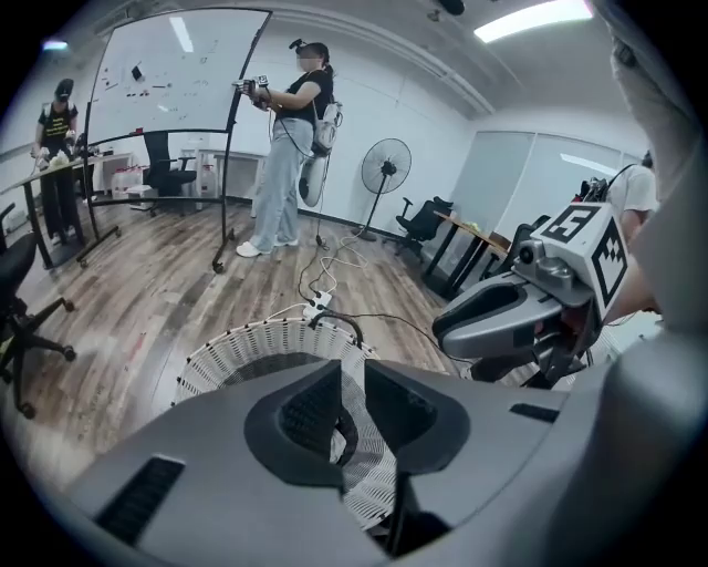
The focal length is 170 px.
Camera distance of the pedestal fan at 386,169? 2.1 m.
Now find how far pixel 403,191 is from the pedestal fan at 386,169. 0.7 m.
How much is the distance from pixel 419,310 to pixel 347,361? 1.1 m.
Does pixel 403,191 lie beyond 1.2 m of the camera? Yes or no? Yes.
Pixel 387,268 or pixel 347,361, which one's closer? Pixel 347,361.
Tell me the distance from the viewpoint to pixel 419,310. 1.3 m.
